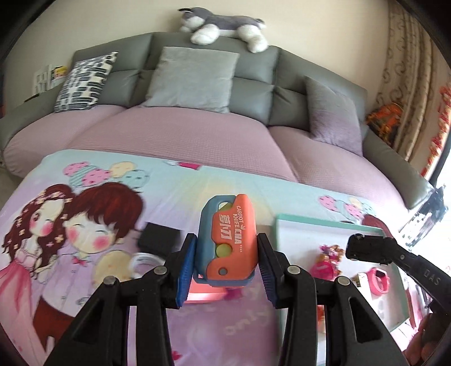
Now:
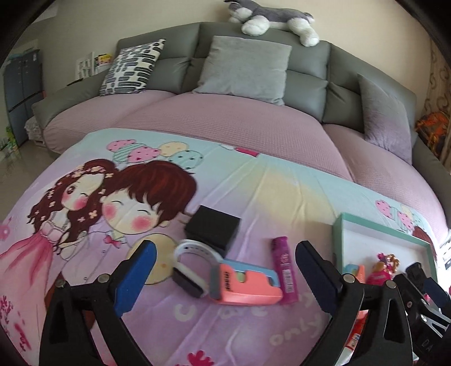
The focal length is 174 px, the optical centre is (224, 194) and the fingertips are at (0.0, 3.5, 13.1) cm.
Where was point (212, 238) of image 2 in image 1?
[161, 249]
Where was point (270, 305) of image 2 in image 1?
[218, 301]
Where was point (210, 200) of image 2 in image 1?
[157, 215]
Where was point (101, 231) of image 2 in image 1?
[69, 253]
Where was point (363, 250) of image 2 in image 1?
[304, 245]
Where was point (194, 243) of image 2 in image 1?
[146, 255]
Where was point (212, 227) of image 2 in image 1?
[159, 240]
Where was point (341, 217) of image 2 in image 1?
[277, 218]
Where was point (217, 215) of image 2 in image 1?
[162, 229]
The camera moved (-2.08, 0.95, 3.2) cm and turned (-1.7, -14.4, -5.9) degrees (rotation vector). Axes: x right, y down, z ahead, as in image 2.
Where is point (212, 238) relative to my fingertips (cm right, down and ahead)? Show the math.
Same point in image 1: (161, 249)
Lens distortion: too large to triangulate
Depth by eye ~ 16.7 cm
Right of the camera ~ -1.2 cm
Down from the camera ~ 4.4 cm
Offset = (right, down, depth) - fingertips = (-1.2, 4.4, 16.7) - (0.0, 3.5, 13.1) = (-1.2, 0.9, 3.6) cm
Between the fingers? no
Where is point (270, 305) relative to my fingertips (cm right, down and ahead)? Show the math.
Same point in image 1: (218, 301)
Lens distortion: too large to triangulate
Depth by eye ~ 14.4 cm
Right of the camera ~ 4.6 cm
Down from the camera ~ 11.2 cm
Offset = (right, down, depth) - fingertips = (4.6, 11.2, 14.4) - (0.0, 3.5, 13.1) = (4.6, 7.7, 1.3) cm
Between the fingers? no
